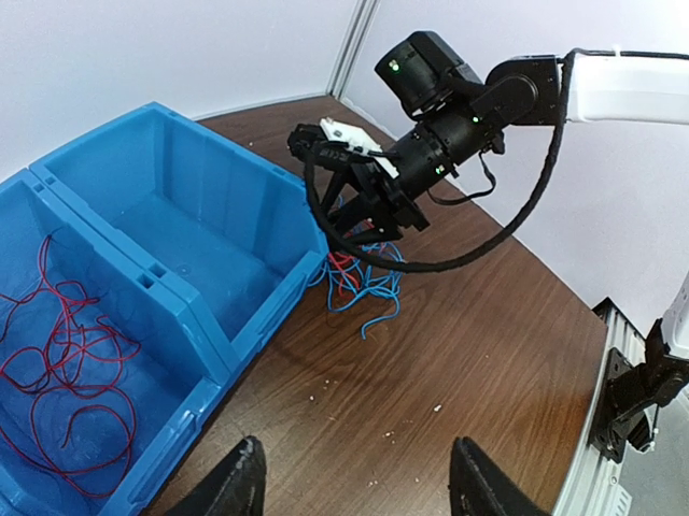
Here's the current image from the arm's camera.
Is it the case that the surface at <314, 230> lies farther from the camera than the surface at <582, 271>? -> No
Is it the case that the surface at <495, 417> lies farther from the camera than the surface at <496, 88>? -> Yes
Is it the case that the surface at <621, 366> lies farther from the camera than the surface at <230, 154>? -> Yes
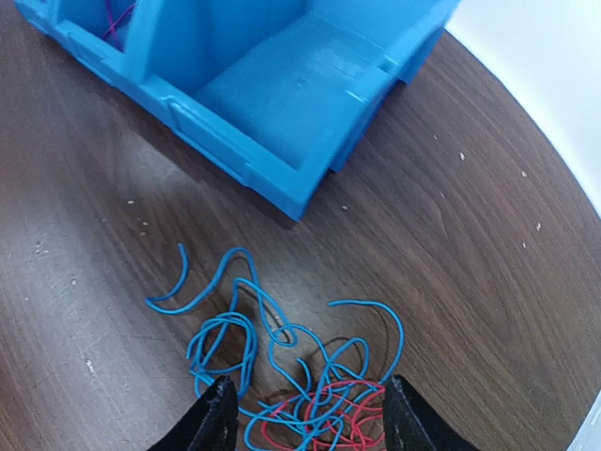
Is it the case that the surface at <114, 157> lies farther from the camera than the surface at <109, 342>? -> Yes
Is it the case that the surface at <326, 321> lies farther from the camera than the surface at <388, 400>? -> Yes
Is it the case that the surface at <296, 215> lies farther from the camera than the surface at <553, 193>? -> No
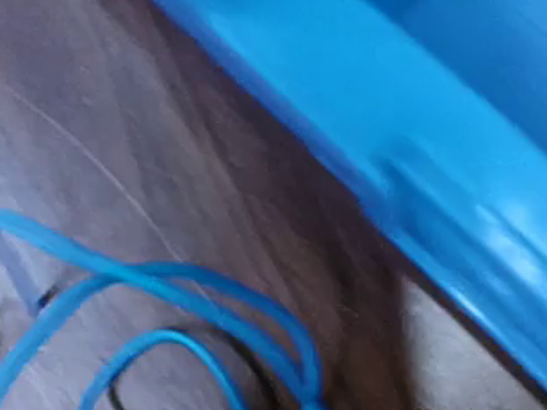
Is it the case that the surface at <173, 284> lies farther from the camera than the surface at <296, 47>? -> Yes
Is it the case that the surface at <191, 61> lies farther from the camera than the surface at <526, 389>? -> Yes
